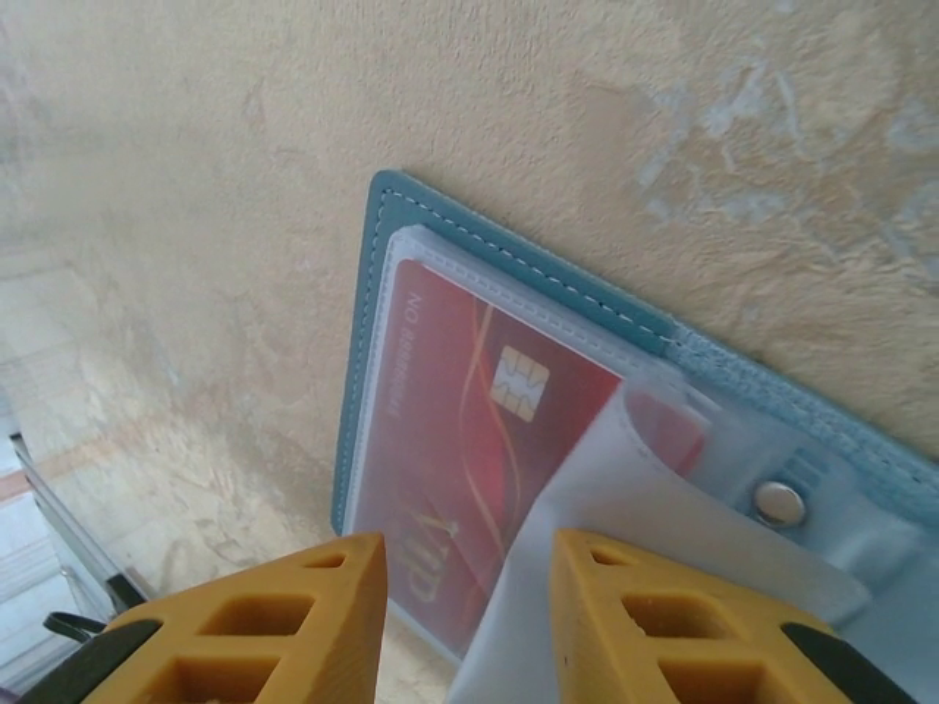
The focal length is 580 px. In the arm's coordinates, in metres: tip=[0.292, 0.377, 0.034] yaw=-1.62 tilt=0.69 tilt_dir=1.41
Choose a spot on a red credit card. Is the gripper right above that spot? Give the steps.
Red credit card: pixel (484, 402)
Going straight down, the gripper lands at: (525, 509)
Gap right in the image ≈ -0.009 m
Gap up in the image ≈ 0.020 m
Image right, in the arm's axes = (cos(yaw), sin(yaw)) = (cos(-1.62), sin(-1.62)) = (-0.049, -0.999)
Image up, in the arm's axes = (-sin(yaw), cos(yaw)) = (0.999, -0.049)
Move = gap right · image right + gap up · image up = -0.009 · (-0.049, -0.999) + 0.020 · (0.999, -0.049) = (0.020, 0.008) m
Goal = tip + move = (0.292, 0.377) + (0.020, 0.008) = (0.312, 0.385) m
Length of the move = √(0.020² + 0.008²) = 0.022 m
Lined up (within 0.02 m)? 0.022 ≥ 0.02, so no
